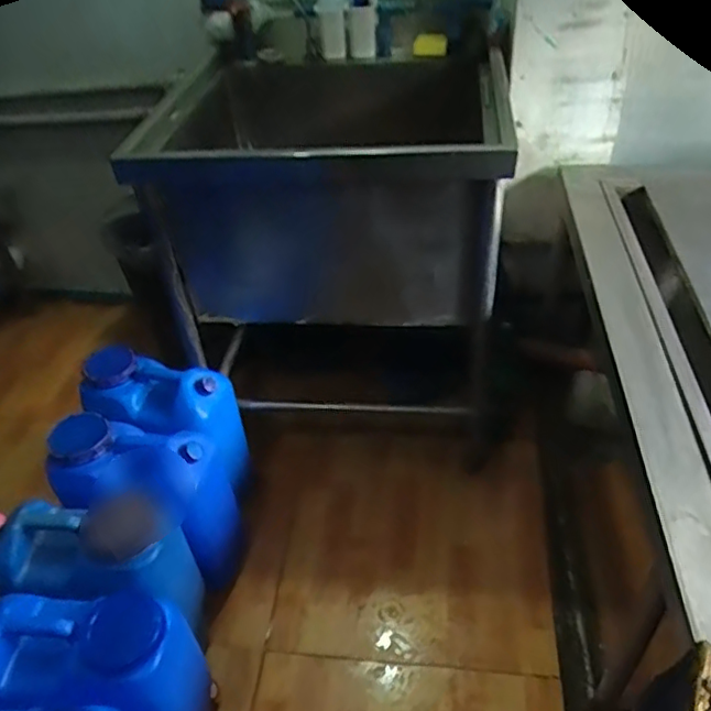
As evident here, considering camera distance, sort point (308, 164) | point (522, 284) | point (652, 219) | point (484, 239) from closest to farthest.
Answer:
point (308, 164)
point (484, 239)
point (652, 219)
point (522, 284)

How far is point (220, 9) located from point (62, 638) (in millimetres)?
1556

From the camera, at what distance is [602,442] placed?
181.2cm

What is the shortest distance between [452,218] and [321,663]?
0.988 meters

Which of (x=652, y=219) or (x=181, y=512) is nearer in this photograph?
(x=181, y=512)

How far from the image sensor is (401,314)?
150.7cm

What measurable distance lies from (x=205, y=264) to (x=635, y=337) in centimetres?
86.9

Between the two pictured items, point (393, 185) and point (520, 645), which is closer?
point (393, 185)

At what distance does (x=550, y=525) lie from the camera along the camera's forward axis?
1672 millimetres

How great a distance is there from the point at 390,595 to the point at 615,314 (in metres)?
0.842

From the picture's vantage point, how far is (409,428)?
1819 millimetres

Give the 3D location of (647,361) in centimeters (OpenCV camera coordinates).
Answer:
(47.2, 1.0, 104.3)

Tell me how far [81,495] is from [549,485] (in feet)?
3.844

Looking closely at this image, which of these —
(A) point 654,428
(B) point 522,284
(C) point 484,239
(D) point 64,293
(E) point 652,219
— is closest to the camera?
(A) point 654,428

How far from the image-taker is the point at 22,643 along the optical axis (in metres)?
1.022

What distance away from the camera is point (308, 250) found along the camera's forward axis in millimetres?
1336

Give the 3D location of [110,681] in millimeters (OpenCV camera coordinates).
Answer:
(-362, 483, 955)

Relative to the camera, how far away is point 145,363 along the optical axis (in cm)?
151.5

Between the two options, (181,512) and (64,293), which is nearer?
(181,512)

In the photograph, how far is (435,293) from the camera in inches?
56.61

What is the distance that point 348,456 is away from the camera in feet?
5.901

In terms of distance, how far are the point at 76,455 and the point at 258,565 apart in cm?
54.9

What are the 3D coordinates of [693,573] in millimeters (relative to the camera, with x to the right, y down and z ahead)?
(409, 264, 781)
